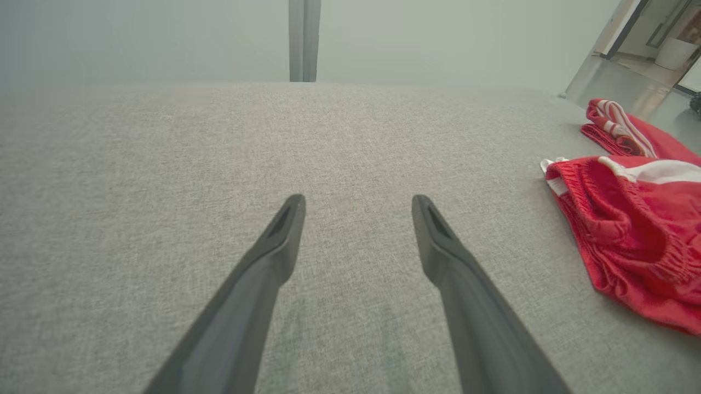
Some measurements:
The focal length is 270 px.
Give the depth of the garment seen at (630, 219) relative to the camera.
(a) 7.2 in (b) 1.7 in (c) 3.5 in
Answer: a
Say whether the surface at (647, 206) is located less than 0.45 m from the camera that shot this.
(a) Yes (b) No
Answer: a
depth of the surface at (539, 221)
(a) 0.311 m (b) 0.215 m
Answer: b
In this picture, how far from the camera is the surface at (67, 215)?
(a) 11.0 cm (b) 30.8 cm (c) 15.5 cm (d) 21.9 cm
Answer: c
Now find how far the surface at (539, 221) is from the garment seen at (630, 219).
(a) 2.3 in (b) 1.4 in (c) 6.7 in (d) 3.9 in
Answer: a
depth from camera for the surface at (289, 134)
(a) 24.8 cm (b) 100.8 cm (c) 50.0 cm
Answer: a
